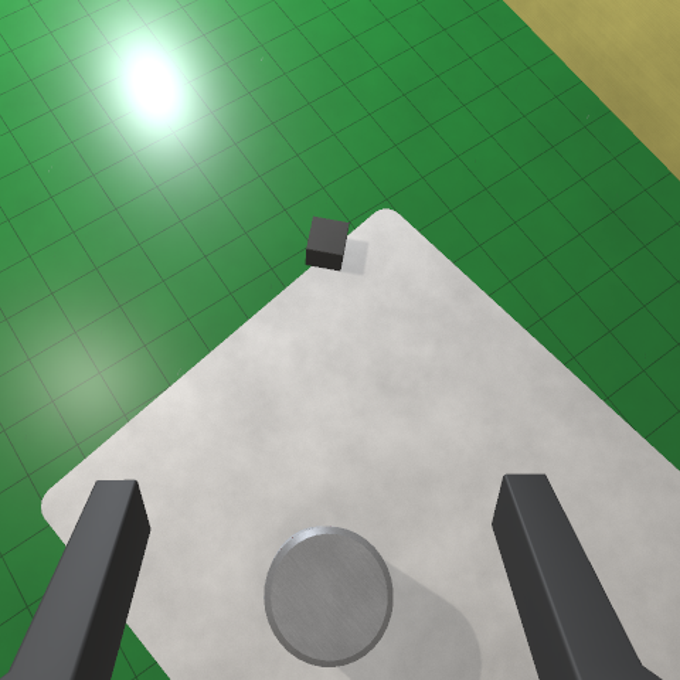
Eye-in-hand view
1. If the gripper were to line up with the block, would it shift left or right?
Right.
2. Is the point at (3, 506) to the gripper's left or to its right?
Left.
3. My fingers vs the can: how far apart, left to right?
0.8 centimeters to the right.
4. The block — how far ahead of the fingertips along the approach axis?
36.5 centimeters.
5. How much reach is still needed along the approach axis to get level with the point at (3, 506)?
21.3 centimeters.
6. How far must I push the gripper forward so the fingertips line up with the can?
10.9 centimeters.
